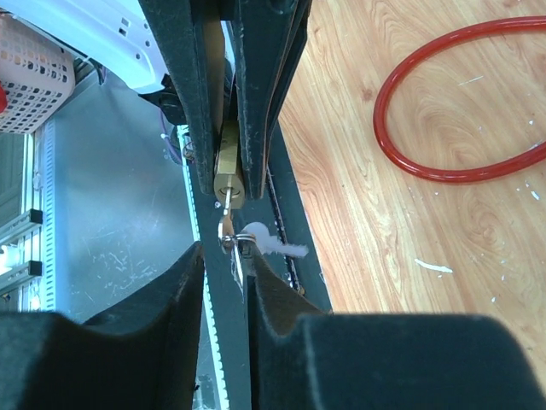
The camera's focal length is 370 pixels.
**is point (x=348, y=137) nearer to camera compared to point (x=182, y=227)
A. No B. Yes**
B.

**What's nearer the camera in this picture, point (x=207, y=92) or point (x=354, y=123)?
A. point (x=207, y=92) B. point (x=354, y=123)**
A.

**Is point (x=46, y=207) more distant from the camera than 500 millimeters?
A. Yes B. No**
A.

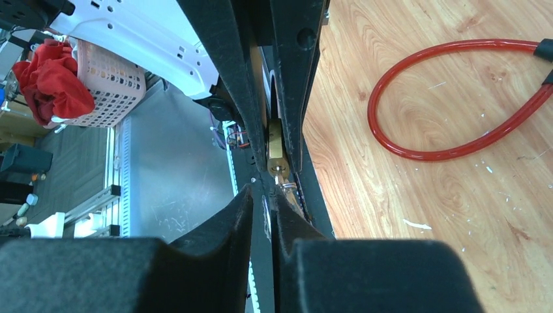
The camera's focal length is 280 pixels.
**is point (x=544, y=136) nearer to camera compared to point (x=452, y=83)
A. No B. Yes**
B.

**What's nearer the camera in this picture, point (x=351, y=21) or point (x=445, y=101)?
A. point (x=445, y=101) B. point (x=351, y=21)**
A.

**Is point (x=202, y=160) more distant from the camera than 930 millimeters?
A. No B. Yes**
A.

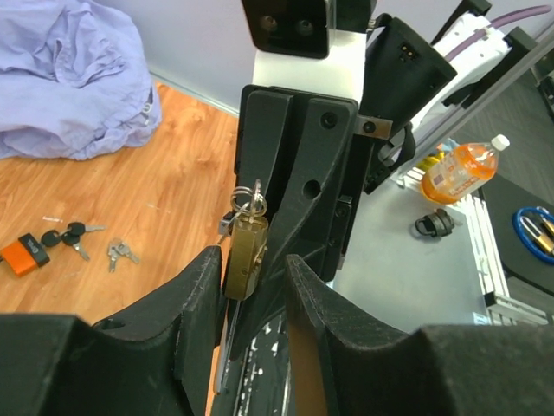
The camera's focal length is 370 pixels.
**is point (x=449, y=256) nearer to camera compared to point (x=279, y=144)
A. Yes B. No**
B.

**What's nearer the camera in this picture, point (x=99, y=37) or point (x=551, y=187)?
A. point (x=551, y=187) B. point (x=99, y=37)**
B.

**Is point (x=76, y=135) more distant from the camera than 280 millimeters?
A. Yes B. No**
A.

